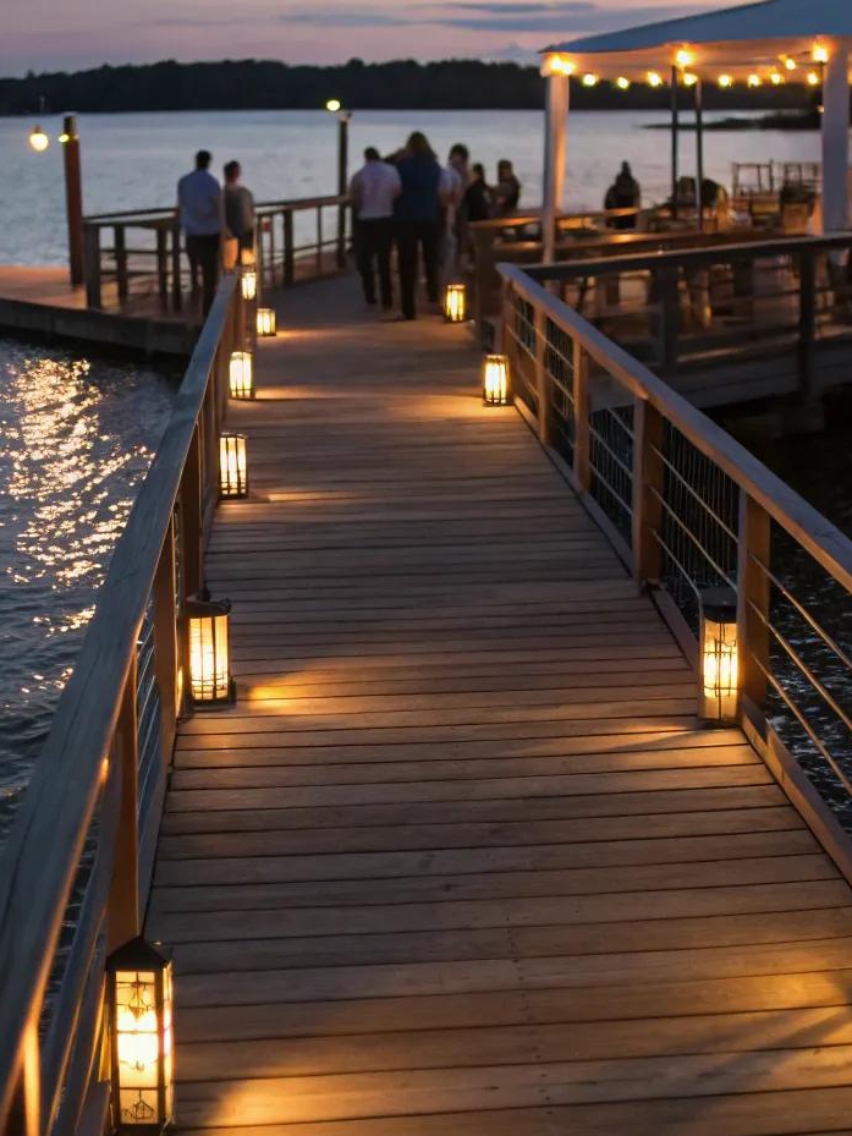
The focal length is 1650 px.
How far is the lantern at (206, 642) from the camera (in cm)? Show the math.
Endpoints: (204, 592), (211, 706)
Physical span ~ 35.7 cm
Span in pixels = sqrt((211 - 204)**2 + (706 - 592)**2) = 114 px
Depth = focal length * physical span / span in pixels = 1650 * 35.7 / 114 = 516.7 cm
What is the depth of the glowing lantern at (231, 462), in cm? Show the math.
Endpoints: (231, 432), (231, 500)
Physical span ~ 32.9 cm
Span in pixels = 500 - 432 = 68 px
Depth = focal length * physical span / span in pixels = 1650 * 32.9 / 68 = 798.3 cm
